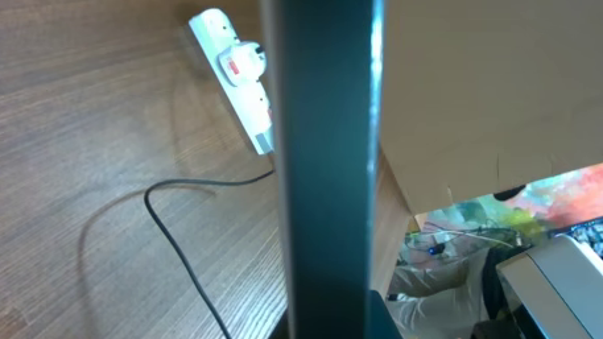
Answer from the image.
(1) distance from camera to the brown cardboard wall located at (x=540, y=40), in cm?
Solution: Roughly 74.6 cm
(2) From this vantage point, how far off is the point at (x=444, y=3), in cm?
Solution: Roughly 78.1 cm
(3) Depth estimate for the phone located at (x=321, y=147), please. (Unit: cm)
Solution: Roughly 4.6 cm
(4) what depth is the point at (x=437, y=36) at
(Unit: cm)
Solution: Roughly 81.5 cm
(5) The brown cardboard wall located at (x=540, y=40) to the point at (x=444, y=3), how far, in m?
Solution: Roughly 0.191 m
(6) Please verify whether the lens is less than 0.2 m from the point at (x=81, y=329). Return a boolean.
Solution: False
